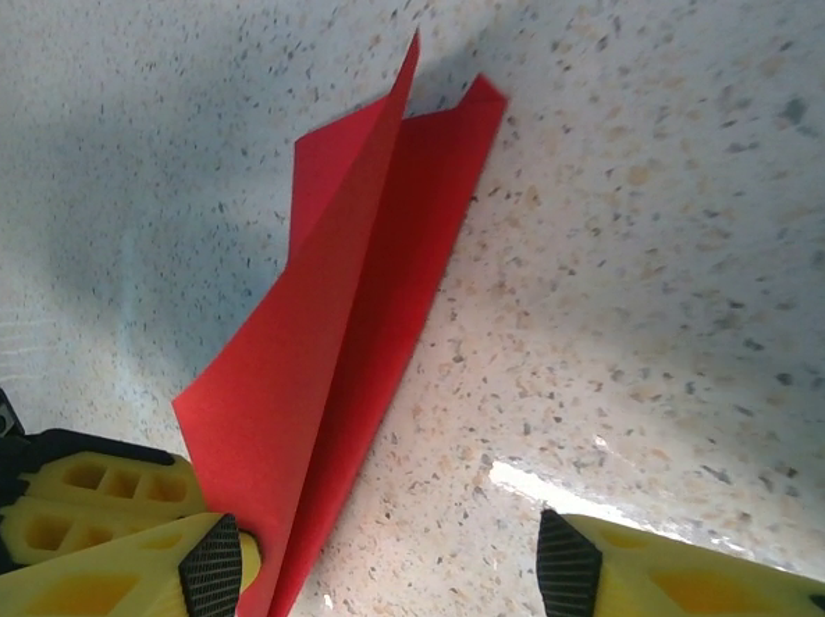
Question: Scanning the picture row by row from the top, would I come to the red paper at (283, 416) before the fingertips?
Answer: Yes.

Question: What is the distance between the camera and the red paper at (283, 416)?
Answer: It's about 13.1 cm away.

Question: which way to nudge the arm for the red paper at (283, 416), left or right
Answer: From what I can see, left.

